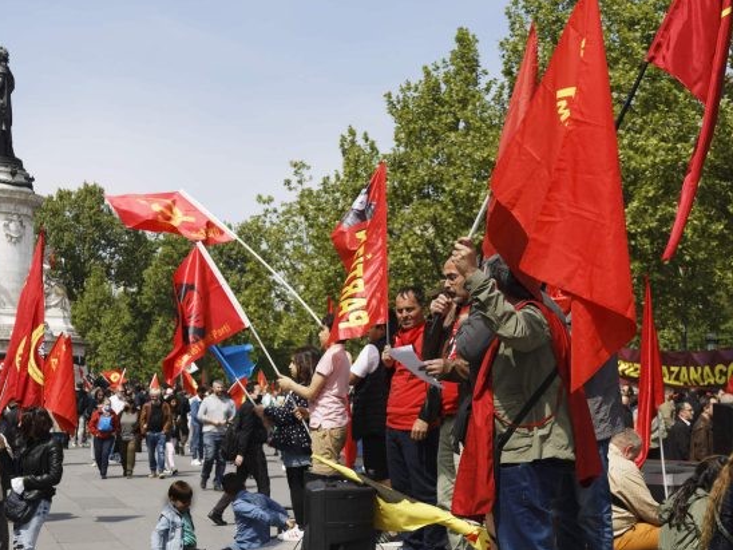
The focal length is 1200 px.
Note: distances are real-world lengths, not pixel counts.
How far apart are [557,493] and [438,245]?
32.6 metres

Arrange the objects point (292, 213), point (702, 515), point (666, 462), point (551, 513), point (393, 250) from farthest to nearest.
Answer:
point (292, 213), point (393, 250), point (666, 462), point (702, 515), point (551, 513)

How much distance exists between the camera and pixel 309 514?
22.0 feet

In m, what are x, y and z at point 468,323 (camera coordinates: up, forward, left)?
(-0.24, 5.95, -0.50)

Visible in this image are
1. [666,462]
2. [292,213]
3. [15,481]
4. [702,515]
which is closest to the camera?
[702,515]

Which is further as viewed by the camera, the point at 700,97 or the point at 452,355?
the point at 700,97

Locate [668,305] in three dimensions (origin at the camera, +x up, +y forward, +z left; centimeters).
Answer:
(-93, 3681, -918)

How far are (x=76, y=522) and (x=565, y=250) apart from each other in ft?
37.3

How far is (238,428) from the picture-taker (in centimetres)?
1384

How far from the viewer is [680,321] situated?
4157 cm

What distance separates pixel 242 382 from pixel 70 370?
2734mm

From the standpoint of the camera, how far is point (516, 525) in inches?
217

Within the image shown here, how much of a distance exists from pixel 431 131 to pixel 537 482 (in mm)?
36243

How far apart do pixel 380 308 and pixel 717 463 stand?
3.00 m

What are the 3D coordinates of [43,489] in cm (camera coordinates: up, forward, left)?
(-174, 977, 262)

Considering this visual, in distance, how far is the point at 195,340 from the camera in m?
13.7

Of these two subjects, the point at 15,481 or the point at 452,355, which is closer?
the point at 452,355

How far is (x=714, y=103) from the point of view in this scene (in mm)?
7746

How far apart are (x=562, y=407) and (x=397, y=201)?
34880mm

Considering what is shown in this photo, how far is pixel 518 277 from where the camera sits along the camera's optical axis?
5946 millimetres

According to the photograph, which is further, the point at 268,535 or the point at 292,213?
the point at 292,213

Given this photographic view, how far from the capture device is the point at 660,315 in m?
37.1

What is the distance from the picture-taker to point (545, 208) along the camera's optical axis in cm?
599
